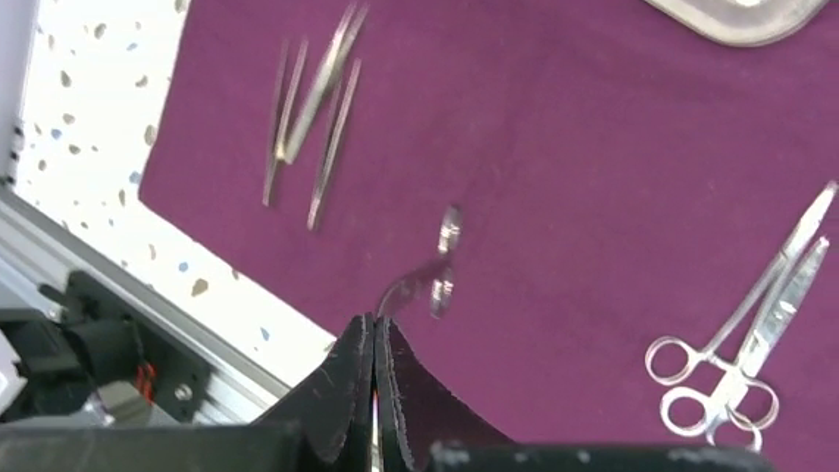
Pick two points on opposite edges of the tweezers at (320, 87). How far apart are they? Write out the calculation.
True size ≈ 12.9 cm
Edges: (284, 162), (360, 6)
Size in the image = √((360 - 284)² + (162 - 6)²) = 174 px
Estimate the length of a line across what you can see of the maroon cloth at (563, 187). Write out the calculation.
True size ≈ 46.2 cm
Edges: (176, 71), (775, 251)
Size in the image = √((775 - 176)² + (251 - 71)²) = 625 px
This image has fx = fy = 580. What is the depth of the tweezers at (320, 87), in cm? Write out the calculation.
Depth = focal length × true size / size in the image = 580 × 12.9 / 174 = 43.0 cm
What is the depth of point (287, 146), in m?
0.46
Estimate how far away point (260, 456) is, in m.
0.03
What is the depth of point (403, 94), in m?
0.40
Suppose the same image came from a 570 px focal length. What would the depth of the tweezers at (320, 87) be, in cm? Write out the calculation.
Depth = focal length × true size / size in the image = 570 × 12.9 / 174 = 42.3 cm
